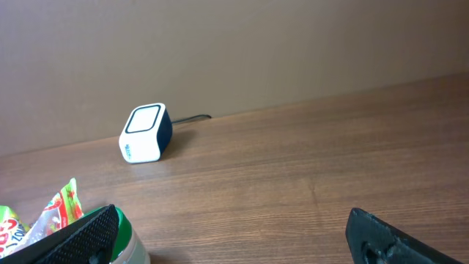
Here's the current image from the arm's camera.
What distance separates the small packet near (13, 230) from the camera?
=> 32.6 cm
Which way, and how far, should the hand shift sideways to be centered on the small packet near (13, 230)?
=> 30.3 cm left
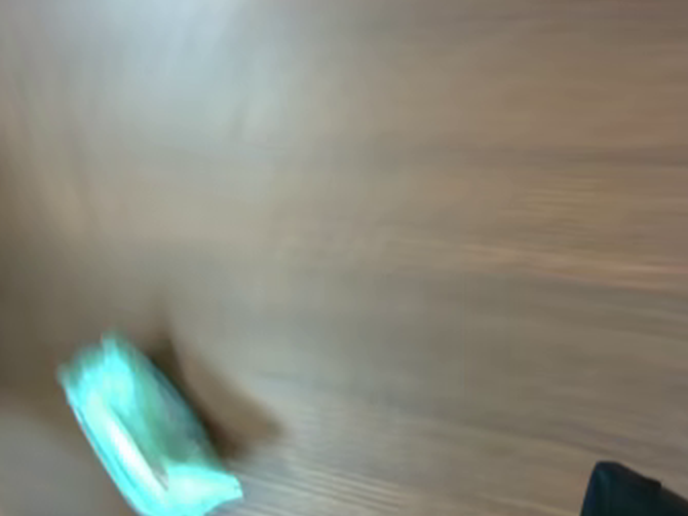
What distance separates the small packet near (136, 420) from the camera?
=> 39.1 cm
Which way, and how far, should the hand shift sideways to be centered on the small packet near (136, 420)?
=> 7.5 cm left
